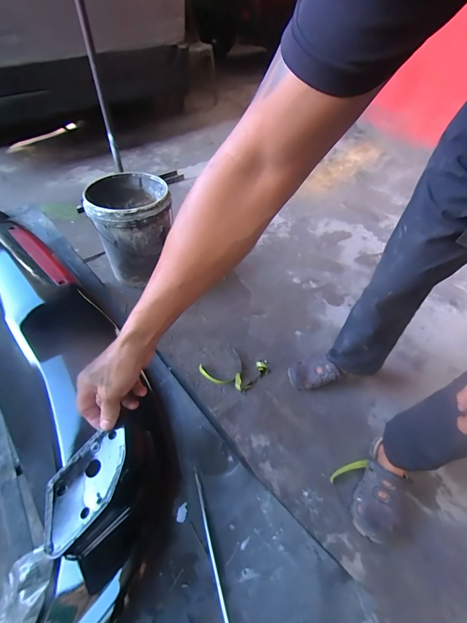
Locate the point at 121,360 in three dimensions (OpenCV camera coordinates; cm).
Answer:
(-13.6, 6.0, 36.2)

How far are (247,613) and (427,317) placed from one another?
1.202 m

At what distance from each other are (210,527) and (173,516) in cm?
5.6

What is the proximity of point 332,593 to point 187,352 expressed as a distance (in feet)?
2.461

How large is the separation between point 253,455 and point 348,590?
0.491m

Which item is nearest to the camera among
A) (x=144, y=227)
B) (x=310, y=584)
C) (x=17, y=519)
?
(x=310, y=584)

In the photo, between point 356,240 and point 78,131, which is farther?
point 78,131

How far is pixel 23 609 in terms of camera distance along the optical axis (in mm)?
353

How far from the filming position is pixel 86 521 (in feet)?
1.096

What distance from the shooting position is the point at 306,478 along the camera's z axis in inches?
31.18

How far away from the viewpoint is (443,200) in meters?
0.491

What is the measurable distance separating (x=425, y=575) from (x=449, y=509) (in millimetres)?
177

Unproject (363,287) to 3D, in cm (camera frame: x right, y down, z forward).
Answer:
(55.0, -10.3, 125.3)

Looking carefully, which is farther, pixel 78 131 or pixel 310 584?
pixel 78 131

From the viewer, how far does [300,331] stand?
111.0 centimetres

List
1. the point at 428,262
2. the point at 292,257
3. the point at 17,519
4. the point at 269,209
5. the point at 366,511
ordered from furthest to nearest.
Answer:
the point at 292,257
the point at 366,511
the point at 428,262
the point at 17,519
the point at 269,209

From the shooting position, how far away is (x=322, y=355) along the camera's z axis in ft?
3.399

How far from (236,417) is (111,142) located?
4.559ft

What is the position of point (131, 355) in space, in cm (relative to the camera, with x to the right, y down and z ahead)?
(-12.5, 5.3, 36.3)

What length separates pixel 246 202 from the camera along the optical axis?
290 millimetres

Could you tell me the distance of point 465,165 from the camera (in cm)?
45.5

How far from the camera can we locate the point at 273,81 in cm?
23.2
